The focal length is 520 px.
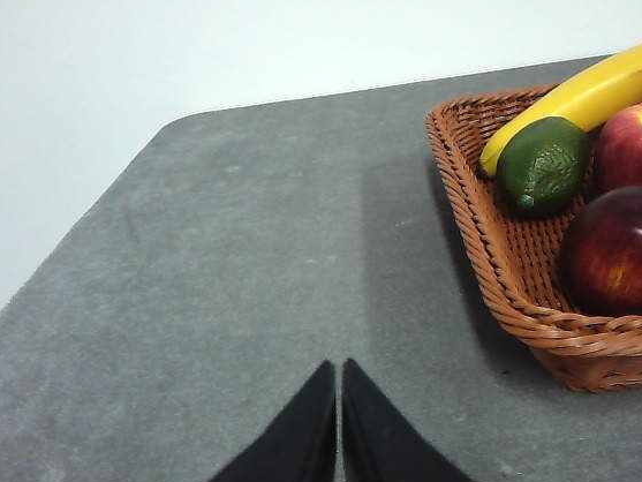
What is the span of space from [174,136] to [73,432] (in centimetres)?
46.5

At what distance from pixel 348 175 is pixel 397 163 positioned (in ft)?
0.156

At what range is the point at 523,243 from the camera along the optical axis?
33.3cm

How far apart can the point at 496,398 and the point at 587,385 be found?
4.1 cm

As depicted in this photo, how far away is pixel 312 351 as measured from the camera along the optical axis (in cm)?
29.8

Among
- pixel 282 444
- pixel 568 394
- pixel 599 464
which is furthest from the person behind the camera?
pixel 568 394

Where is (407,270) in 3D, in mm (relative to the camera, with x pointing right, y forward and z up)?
(58, 346, -20)

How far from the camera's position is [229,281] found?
36.8 centimetres

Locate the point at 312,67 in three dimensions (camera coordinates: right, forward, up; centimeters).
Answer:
(-1.0, 68.4, 22.5)

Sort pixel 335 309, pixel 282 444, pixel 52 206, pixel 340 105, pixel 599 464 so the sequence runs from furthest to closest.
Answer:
pixel 52 206 → pixel 340 105 → pixel 335 309 → pixel 599 464 → pixel 282 444

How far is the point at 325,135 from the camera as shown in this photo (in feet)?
1.921

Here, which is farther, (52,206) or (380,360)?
(52,206)

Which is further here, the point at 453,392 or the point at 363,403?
the point at 453,392

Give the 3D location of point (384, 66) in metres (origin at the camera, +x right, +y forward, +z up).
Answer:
(0.082, 0.679, 0.226)

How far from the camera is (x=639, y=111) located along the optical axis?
0.317 metres

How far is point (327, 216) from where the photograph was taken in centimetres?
42.4

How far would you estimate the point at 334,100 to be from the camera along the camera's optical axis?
68.3 cm

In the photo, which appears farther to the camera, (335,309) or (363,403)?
(335,309)

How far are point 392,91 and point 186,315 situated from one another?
447mm

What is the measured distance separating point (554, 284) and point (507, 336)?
45 millimetres

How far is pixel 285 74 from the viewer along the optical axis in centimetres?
69.0

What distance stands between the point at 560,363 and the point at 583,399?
0.030m

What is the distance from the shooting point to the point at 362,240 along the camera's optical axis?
1.265 ft
